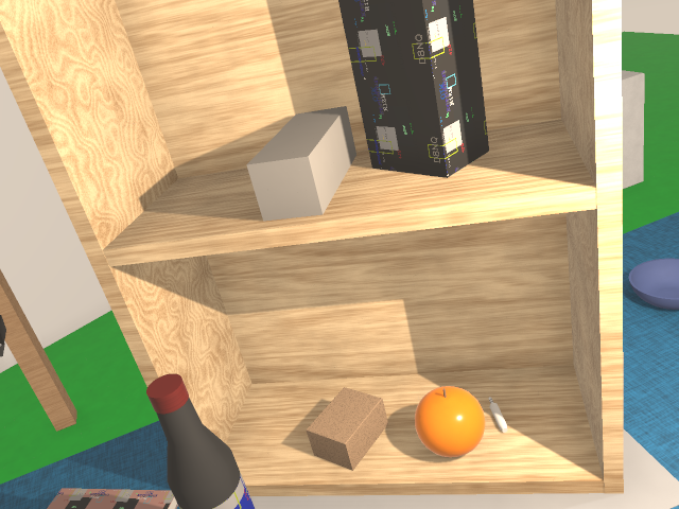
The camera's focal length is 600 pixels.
Question: How far does the point at (310, 398) lie from the point of view of this shot?
A) 0.294 m
B) 0.775 m
C) 0.477 m
D) 0.181 m
Answer: B) 0.775 m

Question: Which of the bottle at (195, 453) and the box at (347, 427) is the camera farther from?
A) the box
B) the bottle
Answer: A) the box

Question: Checking: how far is the block at (303, 164) from my camera right now?
A) 0.941 m
B) 1.819 m
C) 3.517 m
D) 0.487 m
Answer: D) 0.487 m

Question: How far from the camera would you say the point at (41, 355) is?
A) 0.209 m
B) 2.105 m
C) 0.451 m
D) 0.974 m
Answer: B) 2.105 m

